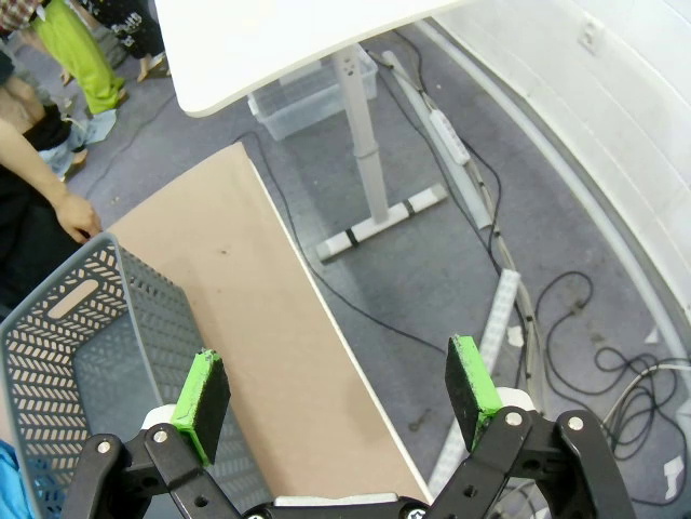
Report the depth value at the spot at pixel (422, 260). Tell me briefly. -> Estimated at 140cm.
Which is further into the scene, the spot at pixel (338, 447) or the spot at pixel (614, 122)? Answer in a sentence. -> It's the spot at pixel (614, 122).
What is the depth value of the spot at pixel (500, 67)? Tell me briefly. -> Roughly 153cm.
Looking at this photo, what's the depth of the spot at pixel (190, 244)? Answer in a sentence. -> Its depth is about 48cm.
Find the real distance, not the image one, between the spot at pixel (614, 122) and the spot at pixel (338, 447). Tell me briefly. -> Around 134cm.
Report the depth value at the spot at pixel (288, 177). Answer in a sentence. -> That's 161cm.
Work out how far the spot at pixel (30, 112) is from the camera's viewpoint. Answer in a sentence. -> I'd say 141cm.
